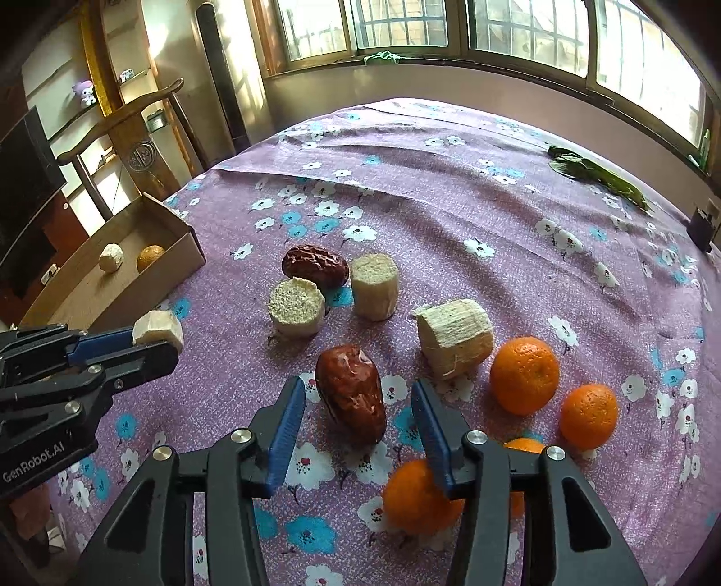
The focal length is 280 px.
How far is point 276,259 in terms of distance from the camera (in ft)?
0.68

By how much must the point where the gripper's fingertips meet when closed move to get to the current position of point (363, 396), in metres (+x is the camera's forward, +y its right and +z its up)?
(-0.023, 0.002, 0.003)

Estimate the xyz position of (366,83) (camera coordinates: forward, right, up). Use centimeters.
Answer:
(109.3, 4.9, 120.5)

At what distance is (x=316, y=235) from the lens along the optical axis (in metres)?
0.22

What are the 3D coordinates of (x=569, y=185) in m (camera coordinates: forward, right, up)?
(0.245, 0.269, 0.159)

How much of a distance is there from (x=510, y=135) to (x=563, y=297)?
14.83 inches

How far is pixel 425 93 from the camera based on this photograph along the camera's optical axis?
96.3 centimetres

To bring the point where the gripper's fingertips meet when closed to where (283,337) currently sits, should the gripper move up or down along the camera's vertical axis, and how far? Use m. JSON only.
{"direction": "up", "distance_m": 0.021}

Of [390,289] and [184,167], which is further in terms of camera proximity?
[184,167]

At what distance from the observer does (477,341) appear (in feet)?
0.39

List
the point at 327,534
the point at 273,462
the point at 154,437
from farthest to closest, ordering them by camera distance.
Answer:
the point at 154,437 > the point at 327,534 > the point at 273,462

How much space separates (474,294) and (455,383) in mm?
62

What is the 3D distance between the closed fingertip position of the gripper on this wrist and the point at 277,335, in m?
0.06

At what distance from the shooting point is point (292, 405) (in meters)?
0.10

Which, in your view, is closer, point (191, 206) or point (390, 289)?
point (390, 289)

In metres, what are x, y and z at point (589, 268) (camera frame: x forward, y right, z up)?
(0.158, 0.183, 0.034)

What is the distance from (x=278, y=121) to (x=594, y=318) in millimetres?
2188

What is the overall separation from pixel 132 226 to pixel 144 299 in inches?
7.84

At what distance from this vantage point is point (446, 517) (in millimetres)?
78

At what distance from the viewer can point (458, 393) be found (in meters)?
0.13

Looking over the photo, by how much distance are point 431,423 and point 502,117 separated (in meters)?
0.64

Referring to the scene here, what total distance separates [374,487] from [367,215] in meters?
0.20

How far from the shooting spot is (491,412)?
4.67 inches

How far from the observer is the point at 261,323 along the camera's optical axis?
0.17 m

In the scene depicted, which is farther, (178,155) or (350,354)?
(178,155)

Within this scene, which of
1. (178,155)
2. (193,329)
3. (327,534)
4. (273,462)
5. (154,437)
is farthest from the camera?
(178,155)

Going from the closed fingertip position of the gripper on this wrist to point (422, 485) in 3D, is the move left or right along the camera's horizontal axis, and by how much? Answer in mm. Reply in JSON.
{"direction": "right", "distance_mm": 23}
